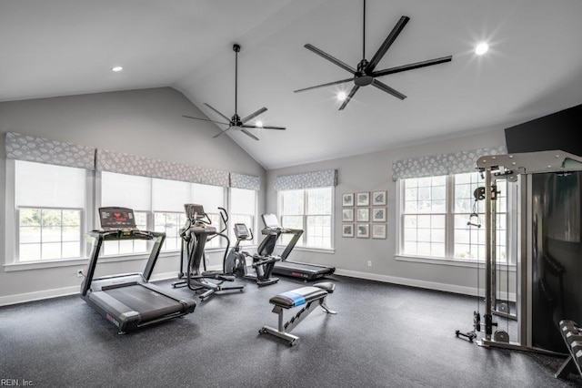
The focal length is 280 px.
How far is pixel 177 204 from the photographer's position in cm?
680

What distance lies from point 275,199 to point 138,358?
6.13m

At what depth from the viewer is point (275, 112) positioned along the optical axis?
646cm

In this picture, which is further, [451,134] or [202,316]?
[451,134]

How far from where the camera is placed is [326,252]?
752 cm

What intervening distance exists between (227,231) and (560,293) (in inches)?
258

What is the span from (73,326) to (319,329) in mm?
3221

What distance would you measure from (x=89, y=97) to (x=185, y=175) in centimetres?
235

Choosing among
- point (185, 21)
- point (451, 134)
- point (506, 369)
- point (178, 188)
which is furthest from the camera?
point (178, 188)

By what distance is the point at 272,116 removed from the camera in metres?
6.61

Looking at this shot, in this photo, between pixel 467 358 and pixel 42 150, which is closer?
pixel 467 358

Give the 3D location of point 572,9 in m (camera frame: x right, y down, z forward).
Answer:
(3.16, -2.07, 3.19)

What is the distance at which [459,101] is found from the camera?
487 cm

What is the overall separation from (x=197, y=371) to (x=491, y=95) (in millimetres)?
5580

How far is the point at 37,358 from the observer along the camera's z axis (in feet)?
9.46

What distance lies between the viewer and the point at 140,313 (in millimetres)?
3549

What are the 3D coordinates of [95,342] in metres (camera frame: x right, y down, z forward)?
(-2.25, 1.70, 3.27)

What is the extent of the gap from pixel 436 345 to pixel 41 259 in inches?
245

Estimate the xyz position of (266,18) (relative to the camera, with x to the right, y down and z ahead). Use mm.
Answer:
(-366, -2656, 4312)

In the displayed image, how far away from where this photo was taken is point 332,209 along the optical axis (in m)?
7.50

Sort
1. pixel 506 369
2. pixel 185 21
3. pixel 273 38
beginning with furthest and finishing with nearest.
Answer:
pixel 273 38 > pixel 185 21 > pixel 506 369

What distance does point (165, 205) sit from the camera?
659cm

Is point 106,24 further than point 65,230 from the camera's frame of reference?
No
